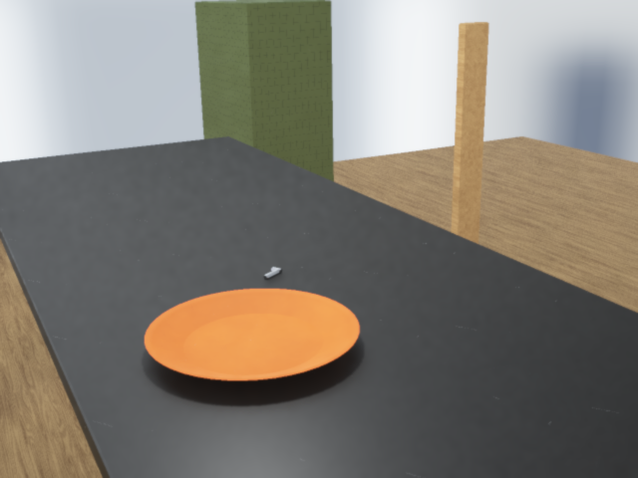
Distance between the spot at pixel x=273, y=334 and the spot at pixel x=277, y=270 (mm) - 213 mm
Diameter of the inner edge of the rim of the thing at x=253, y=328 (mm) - 243 mm
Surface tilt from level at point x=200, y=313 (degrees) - 23 degrees
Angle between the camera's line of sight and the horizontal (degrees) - 18 degrees
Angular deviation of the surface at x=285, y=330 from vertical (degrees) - 90 degrees
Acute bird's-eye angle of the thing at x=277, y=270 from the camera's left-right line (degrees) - 56 degrees
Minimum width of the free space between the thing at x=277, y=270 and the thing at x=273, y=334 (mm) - 86 mm
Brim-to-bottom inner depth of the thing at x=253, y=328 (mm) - 17 mm
